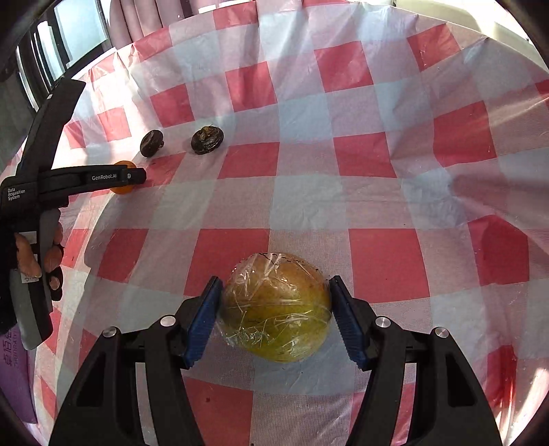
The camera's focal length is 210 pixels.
Depth reading at point x=113, y=156? I need it in cm. 25.5 centimeters
Depth reading at point x=409, y=103? I need it in cm. 14.3 centimeters
Depth reading at point x=136, y=100? I need it in cm. 20.3 centimeters
Depth reading at point x=114, y=282? I need it in cm. 14.3 centimeters
Depth reading at point x=401, y=242? I need it in cm. 13.5 centimeters
Depth reading at point x=382, y=322? I need it in cm. 7.1 centimeters
Does point x=227, y=157 sit beyond the 30 centimeters mark from the camera? (Y/N) N
